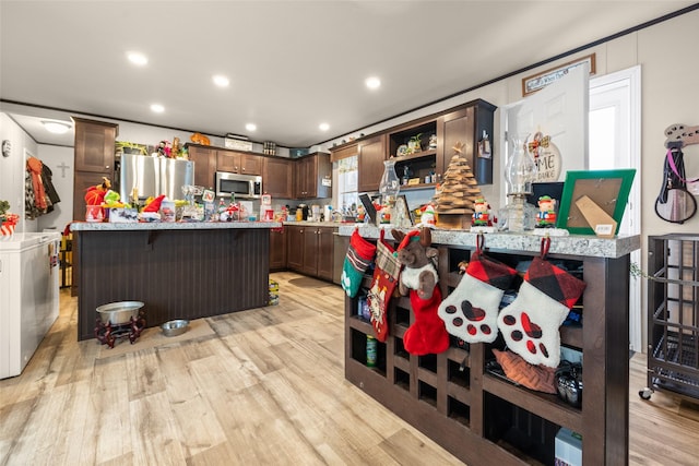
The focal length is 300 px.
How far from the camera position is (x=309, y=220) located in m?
5.46

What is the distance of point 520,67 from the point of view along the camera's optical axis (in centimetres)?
286

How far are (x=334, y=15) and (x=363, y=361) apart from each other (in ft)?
7.85

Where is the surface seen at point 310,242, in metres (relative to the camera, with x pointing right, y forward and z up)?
(-0.64, 4.91, -0.16)

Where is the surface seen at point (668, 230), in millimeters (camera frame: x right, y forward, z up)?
(2269, 2109, 16)

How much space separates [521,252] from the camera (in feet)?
3.48

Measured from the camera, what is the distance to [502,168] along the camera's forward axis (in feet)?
10.1

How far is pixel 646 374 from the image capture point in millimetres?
1960

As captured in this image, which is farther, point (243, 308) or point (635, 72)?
point (243, 308)

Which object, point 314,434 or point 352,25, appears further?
point 352,25

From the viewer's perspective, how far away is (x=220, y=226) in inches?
109

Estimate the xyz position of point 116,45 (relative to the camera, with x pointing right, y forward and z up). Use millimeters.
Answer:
(-1995, 2541, 1607)

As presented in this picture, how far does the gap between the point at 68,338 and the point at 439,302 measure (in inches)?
115

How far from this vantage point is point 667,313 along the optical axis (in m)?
1.74

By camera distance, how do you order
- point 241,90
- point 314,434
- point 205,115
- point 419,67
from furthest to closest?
point 205,115, point 241,90, point 419,67, point 314,434

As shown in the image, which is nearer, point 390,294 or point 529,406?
point 529,406

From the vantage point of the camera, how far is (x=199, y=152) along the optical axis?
15.8 ft

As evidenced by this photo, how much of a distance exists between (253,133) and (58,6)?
124 inches

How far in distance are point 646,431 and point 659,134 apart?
199 centimetres

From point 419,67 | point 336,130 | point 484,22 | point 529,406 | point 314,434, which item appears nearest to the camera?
point 529,406

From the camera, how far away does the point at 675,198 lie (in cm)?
205

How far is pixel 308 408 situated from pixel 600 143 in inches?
116

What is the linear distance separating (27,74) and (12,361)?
3010 mm
